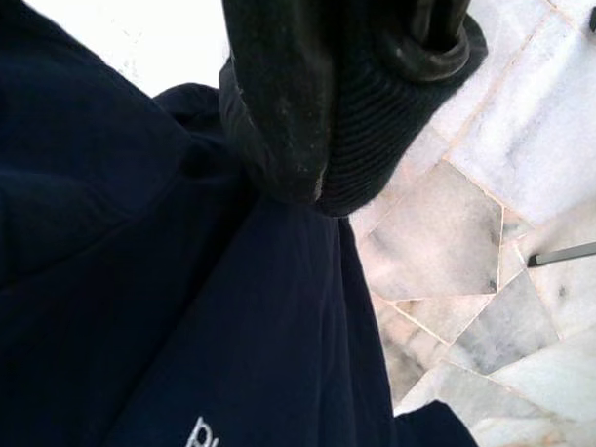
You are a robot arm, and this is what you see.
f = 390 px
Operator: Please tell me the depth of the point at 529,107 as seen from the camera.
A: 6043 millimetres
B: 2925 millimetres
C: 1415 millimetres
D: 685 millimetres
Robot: D
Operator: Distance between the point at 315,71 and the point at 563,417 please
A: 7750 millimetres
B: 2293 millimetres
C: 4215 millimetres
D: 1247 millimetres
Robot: D
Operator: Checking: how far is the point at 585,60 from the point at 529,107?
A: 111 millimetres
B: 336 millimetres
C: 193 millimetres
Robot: A
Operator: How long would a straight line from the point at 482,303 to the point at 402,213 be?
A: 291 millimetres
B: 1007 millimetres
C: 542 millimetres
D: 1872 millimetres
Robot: A
